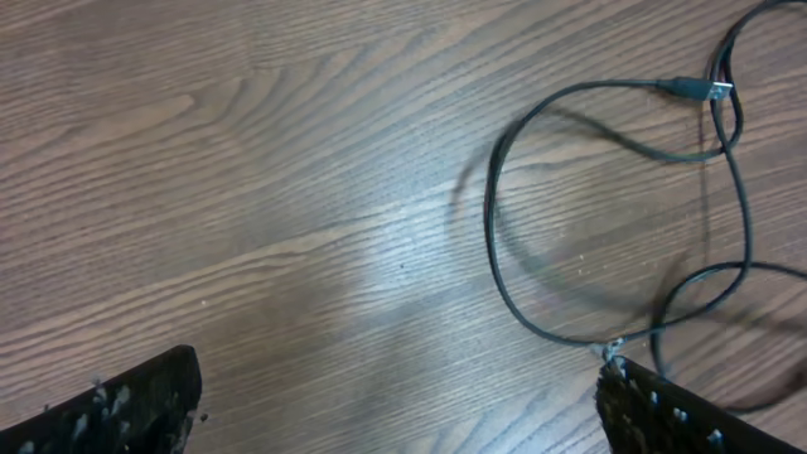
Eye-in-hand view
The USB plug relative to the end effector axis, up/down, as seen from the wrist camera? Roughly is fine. up by 3cm
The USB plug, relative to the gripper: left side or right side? right
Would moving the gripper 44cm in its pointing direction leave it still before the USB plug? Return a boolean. false
